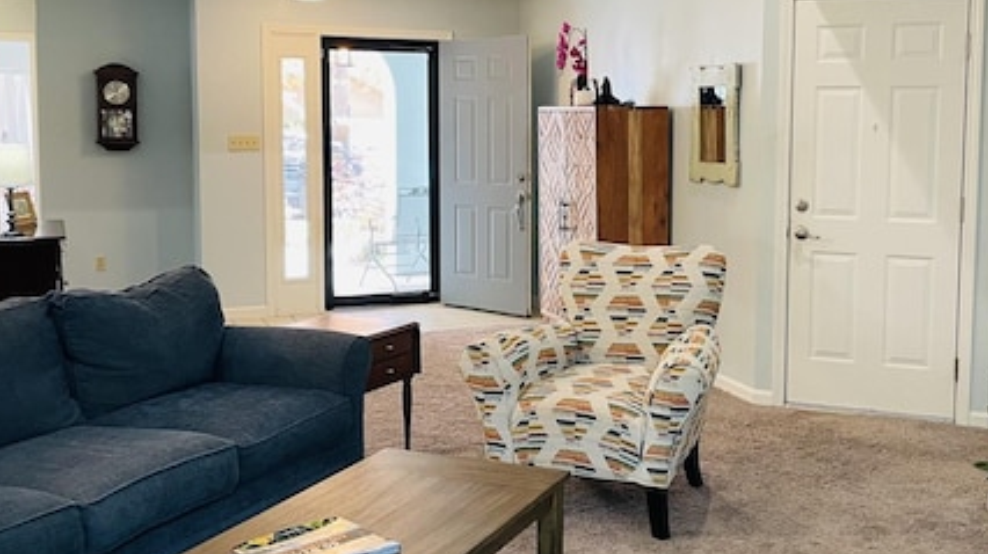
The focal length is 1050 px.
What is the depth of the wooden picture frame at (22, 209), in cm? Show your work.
Edges: (19, 187), (27, 236)
True size ≈ 29.2 cm
Size in pixels = sqrt((27 - 19)^2 + (236 - 187)^2) = 50 px
Distance = focal length * true size / size in pixels = 1050 * 29.2 / 50 = 613.2 cm
